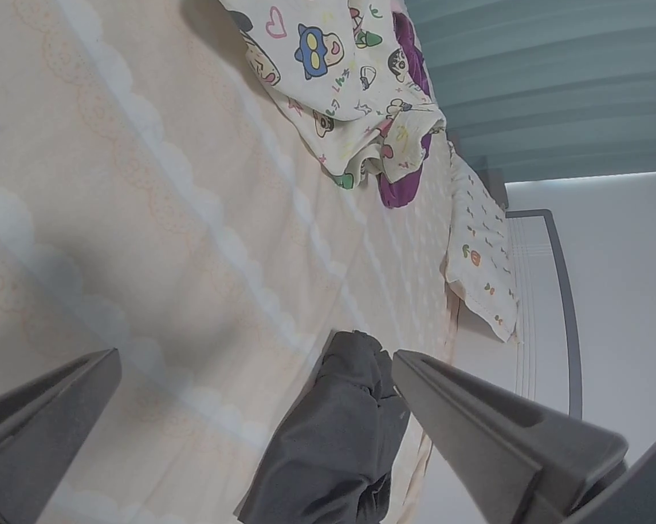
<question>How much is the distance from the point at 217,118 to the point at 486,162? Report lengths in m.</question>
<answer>It's about 1.753 metres.</answer>
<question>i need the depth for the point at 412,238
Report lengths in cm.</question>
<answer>54.8 centimetres, roughly.</answer>
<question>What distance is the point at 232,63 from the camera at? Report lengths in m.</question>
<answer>I'd say 0.158 metres.</answer>
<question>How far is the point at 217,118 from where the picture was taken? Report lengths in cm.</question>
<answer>The camera is 15.2 centimetres from the point at 217,118.</answer>
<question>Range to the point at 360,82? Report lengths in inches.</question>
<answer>About 10.2 inches from the camera.</answer>
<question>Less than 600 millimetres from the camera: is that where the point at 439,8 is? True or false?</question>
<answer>false</answer>
